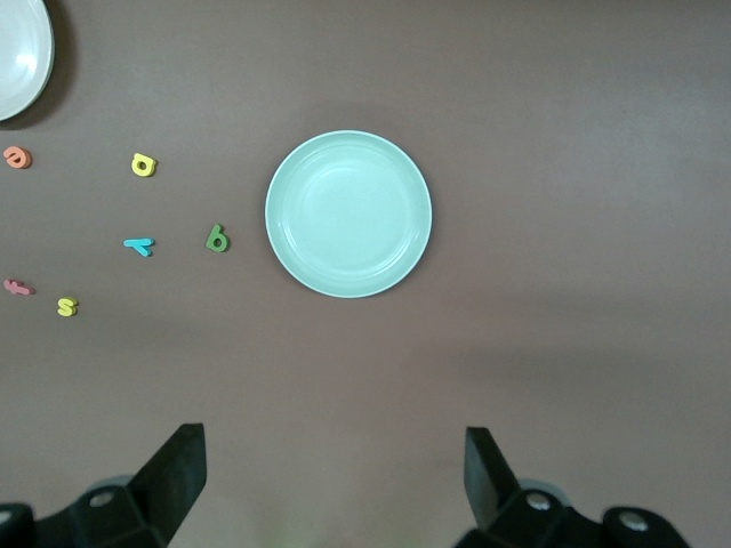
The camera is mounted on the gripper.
The extra depth of the point at (663, 494) over the point at (292, 80) is 10 centimeters.
As the crow flies, the point at (430, 171) to the green plate at (348, 212) is 11 centimeters.
The camera sees the green plate at (348, 212) at a depth of 55 centimeters.
